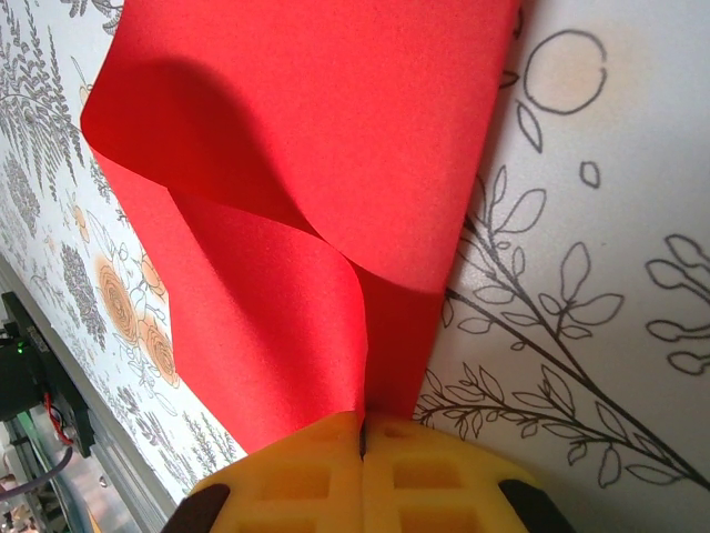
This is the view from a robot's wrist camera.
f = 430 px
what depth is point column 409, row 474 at 71 mm
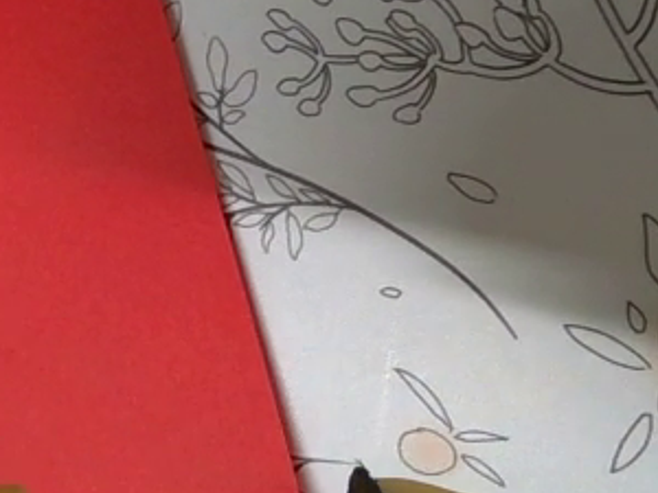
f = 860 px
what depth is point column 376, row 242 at 127 mm
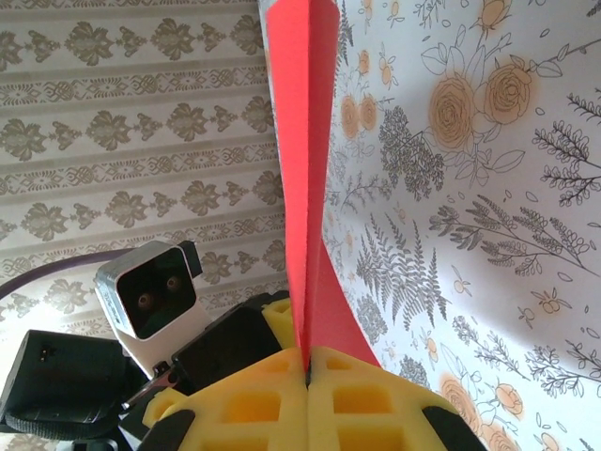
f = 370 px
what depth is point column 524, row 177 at 166 mm
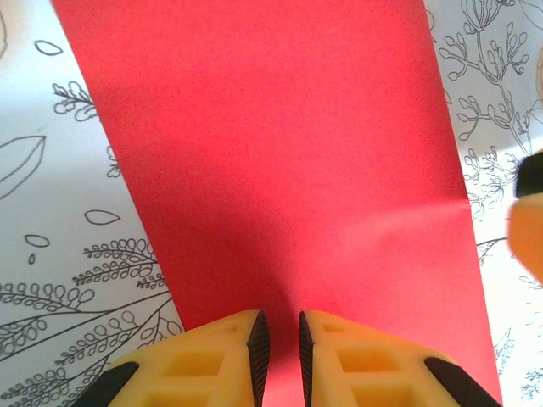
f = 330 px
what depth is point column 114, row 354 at 78 mm
